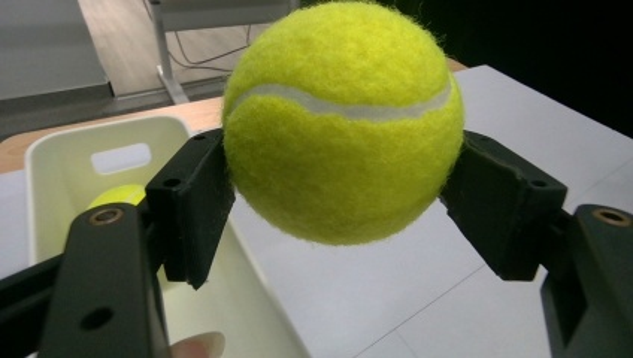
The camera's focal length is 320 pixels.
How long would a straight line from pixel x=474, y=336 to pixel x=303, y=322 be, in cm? It's about 13.0 cm.
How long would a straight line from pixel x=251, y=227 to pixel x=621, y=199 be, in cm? It's about 45.2 cm.
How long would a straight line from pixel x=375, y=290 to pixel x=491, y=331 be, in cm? It's about 9.4 cm.
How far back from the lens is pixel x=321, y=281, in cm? 25.8 cm, roughly.
